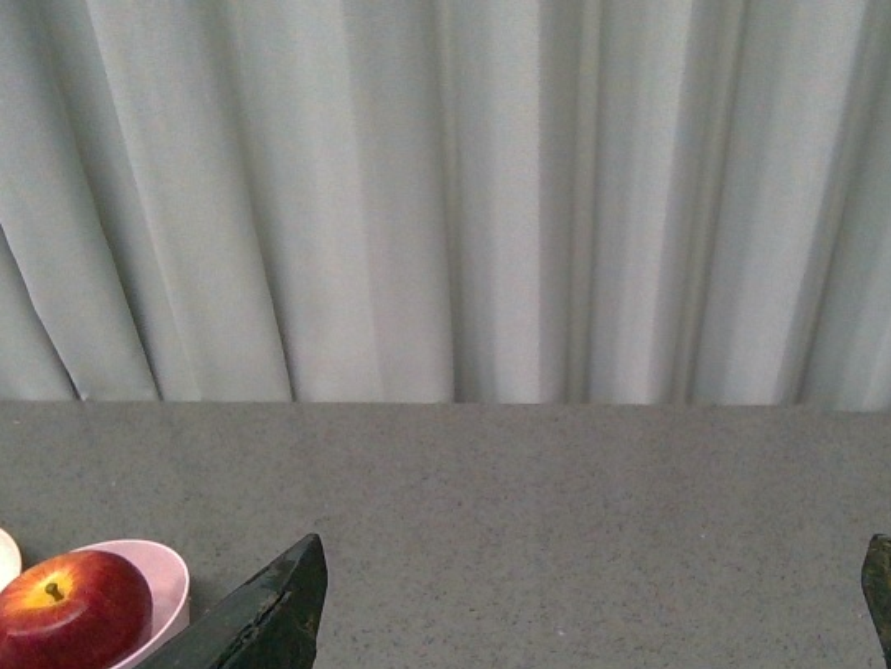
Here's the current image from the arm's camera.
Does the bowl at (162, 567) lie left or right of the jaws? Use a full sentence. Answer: To grasp the bowl at (162, 567), the jaws have to slide left.
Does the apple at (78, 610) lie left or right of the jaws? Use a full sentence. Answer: To grasp the apple at (78, 610), the jaws have to slide left.
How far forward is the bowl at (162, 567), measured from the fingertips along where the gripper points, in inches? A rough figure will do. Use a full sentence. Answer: In the gripper's forward direction, the gap from the tips to the bowl at (162, 567) measures 10 inches.
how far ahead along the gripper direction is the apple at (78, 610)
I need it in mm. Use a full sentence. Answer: Looking down the gripper's axis, the fingertips are behind the apple at (78, 610) by 176 millimetres.
